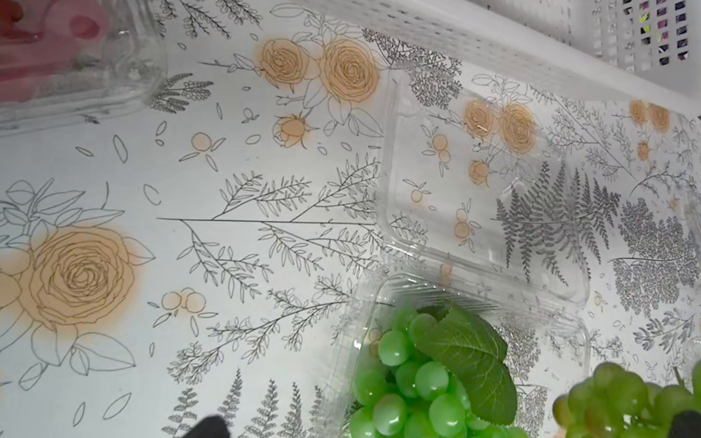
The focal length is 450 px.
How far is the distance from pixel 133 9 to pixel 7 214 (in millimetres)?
104

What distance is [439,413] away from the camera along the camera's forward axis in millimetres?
231

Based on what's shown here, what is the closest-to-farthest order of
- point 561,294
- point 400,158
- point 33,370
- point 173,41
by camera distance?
point 33,370 → point 173,41 → point 400,158 → point 561,294

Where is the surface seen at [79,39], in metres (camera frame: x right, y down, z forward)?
(-0.099, -0.065, 0.192)

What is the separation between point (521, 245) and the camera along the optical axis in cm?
33.5

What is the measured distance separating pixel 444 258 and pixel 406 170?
0.06 m

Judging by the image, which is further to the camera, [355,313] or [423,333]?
[355,313]

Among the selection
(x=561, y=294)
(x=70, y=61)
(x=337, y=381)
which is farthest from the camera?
(x=561, y=294)

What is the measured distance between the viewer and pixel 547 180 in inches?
13.78

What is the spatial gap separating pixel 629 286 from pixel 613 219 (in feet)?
0.20

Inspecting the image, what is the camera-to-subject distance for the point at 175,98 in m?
0.25

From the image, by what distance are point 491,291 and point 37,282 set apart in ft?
0.83

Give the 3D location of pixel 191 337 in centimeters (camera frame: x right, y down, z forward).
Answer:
(-7.4, 5.3, 24.9)

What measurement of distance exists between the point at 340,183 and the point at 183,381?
124 mm

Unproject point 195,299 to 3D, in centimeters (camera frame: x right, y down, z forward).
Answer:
(-7.3, 3.6, 25.1)

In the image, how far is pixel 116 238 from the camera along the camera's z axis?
0.789ft

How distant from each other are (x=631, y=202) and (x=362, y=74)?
29.1 cm

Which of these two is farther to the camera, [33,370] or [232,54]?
[232,54]

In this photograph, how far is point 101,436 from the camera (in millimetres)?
235

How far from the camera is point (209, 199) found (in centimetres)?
25.6

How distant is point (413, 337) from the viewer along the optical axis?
0.846ft

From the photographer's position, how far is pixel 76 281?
0.23 meters

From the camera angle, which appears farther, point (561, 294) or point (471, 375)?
point (561, 294)
